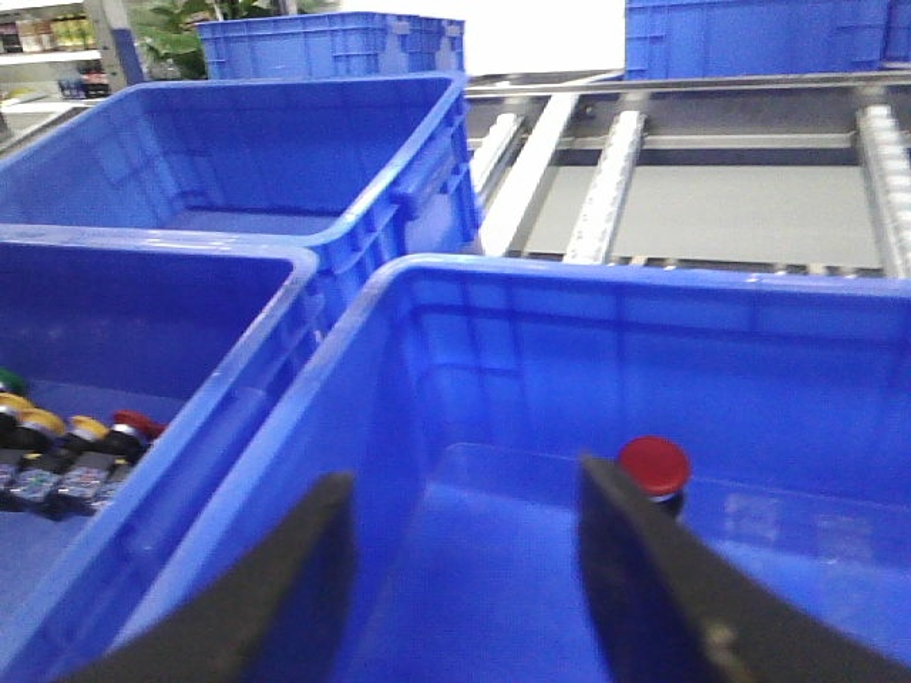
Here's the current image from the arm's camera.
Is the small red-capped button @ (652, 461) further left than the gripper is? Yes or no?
No.
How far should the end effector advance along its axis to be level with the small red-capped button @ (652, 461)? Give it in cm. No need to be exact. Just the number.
24
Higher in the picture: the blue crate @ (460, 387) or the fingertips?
The blue crate @ (460, 387).
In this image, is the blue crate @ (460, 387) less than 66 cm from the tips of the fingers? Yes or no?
Yes.
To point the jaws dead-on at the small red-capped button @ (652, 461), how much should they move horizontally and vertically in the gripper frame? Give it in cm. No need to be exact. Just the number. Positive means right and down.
(11, 14)
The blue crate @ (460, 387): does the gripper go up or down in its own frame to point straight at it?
down
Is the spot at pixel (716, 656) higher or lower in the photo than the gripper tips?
Lower.
